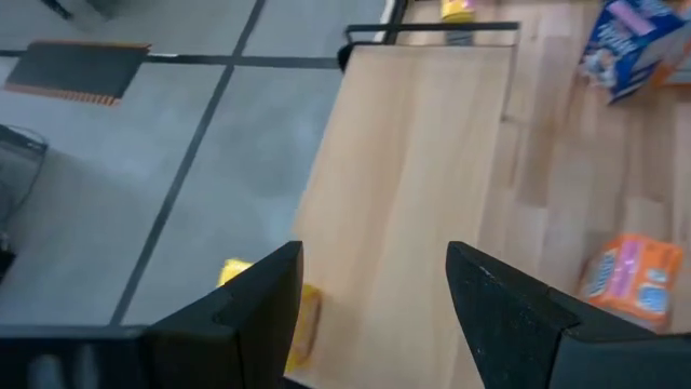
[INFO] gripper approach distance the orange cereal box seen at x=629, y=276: 0.164 m.
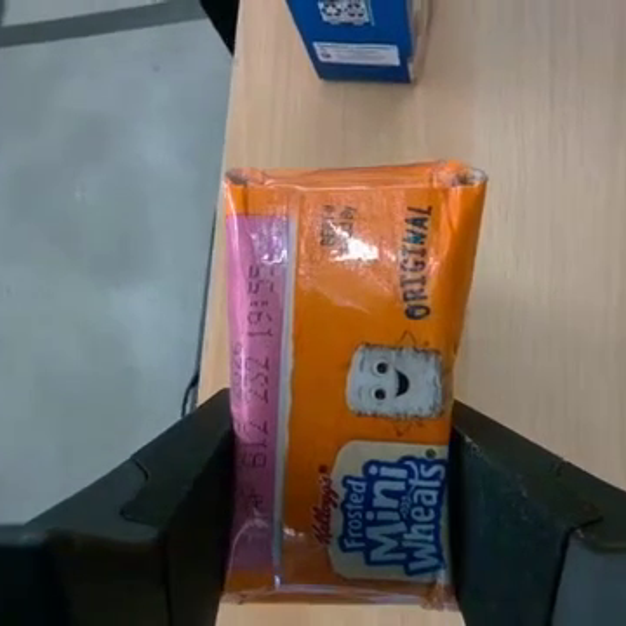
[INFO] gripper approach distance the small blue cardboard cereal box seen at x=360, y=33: 0.124 m.
